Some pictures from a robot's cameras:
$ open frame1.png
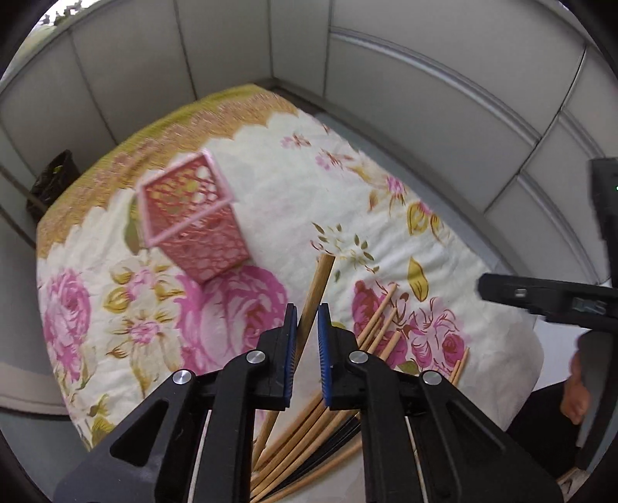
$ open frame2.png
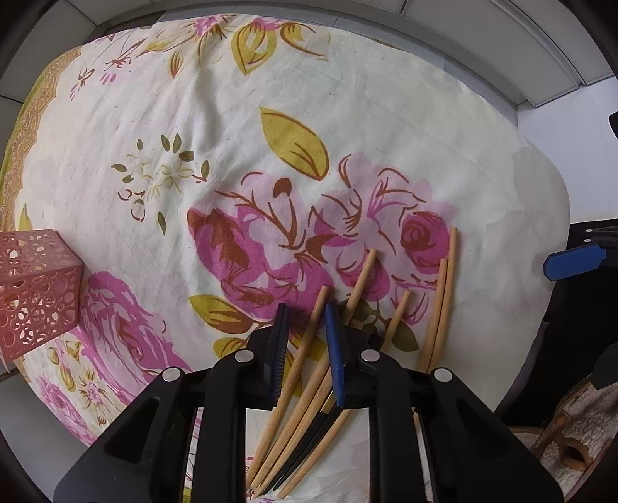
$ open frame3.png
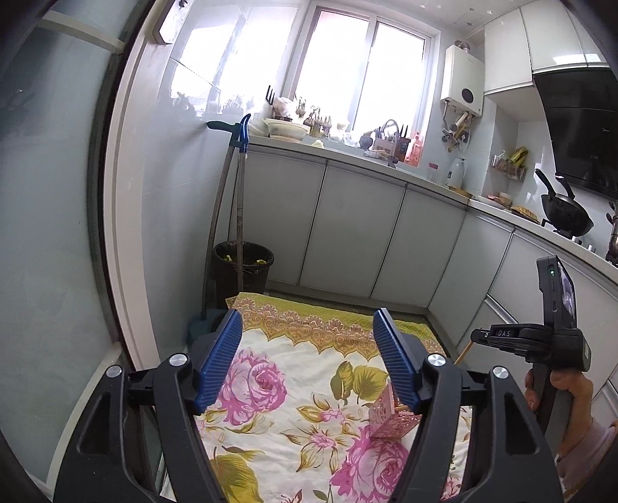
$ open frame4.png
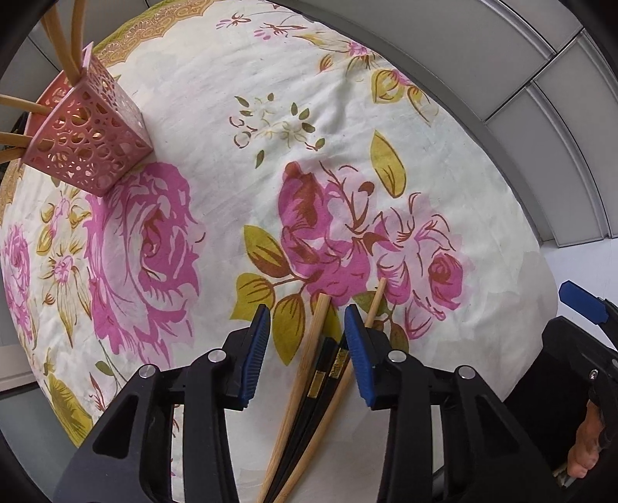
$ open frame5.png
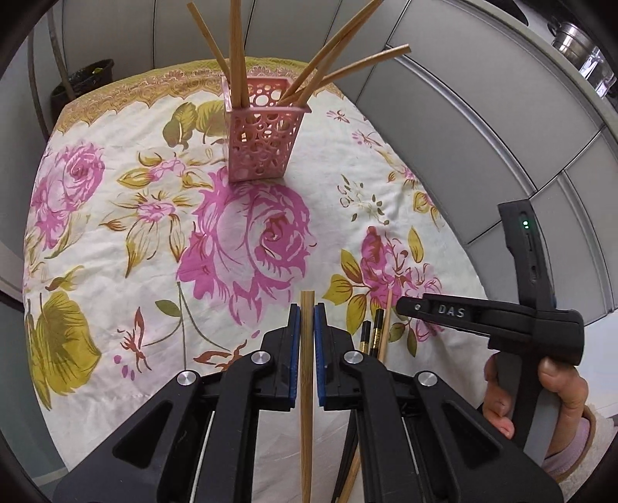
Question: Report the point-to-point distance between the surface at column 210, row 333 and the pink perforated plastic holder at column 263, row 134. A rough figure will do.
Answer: 186 millimetres

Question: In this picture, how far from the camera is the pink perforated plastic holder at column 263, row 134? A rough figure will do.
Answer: 203 millimetres

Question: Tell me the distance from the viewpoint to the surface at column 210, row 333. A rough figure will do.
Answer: 181 millimetres

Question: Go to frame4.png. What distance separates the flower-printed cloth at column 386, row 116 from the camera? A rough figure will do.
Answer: 160 millimetres

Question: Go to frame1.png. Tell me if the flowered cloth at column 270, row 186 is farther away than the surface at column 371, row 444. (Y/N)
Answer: Y

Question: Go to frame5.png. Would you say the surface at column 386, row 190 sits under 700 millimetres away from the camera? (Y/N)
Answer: Y

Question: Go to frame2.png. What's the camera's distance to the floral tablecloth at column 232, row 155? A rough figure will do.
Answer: 118 millimetres

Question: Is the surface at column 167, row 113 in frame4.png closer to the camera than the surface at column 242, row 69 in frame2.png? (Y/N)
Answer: N

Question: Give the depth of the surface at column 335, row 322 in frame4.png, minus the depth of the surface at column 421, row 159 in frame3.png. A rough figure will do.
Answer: -1383 millimetres

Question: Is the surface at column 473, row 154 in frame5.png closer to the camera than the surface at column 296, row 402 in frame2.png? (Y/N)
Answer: N

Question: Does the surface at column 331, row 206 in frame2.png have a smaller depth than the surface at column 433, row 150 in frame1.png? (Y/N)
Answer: Y

